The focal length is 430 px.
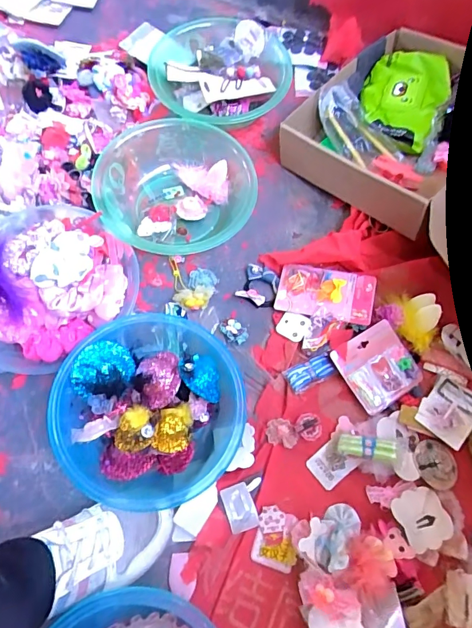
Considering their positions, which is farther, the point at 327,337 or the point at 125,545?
the point at 327,337

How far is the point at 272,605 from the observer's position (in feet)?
1.649

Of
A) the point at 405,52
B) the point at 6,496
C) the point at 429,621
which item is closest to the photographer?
the point at 429,621

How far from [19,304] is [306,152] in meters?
0.463

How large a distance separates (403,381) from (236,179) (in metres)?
0.394

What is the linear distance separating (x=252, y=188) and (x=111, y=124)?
30.1 cm

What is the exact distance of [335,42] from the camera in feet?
2.534

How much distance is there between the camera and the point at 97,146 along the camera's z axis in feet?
2.382

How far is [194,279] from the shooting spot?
2.111ft

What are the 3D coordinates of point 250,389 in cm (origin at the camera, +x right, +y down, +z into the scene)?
(2.0, 10.6, 59.4)

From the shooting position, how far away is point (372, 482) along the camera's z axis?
1.799ft

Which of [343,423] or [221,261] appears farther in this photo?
[221,261]

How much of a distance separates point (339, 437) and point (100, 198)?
19.11 inches

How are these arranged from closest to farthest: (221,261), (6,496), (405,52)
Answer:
(6,496), (221,261), (405,52)

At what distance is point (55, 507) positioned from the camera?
1.765 ft

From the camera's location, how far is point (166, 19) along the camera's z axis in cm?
85.6

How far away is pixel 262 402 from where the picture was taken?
583 millimetres

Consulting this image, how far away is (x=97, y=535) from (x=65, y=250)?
340 mm

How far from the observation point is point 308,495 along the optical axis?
54.7 cm

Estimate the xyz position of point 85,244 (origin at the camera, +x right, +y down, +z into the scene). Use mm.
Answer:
(-201, -93, 567)

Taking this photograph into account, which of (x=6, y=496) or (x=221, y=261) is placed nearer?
(x=6, y=496)

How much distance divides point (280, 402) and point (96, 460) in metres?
0.246

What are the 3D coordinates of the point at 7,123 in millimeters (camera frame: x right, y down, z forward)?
(-383, -319, 713)
